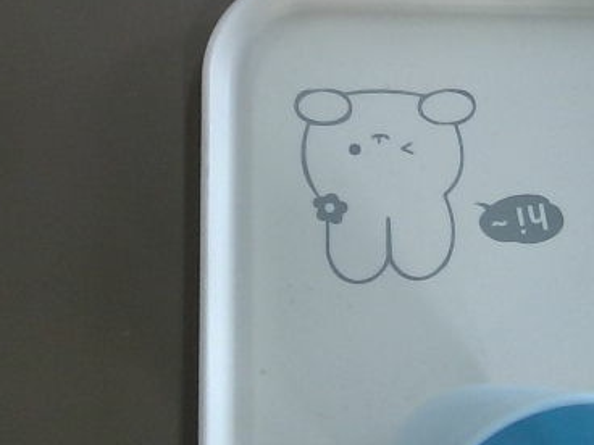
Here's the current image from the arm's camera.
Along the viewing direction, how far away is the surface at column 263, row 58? It's roughly 24.2 centimetres from the lens.
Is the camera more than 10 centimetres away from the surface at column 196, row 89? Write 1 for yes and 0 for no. 1
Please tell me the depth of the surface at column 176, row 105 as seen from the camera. Its depth is about 24.1 centimetres.
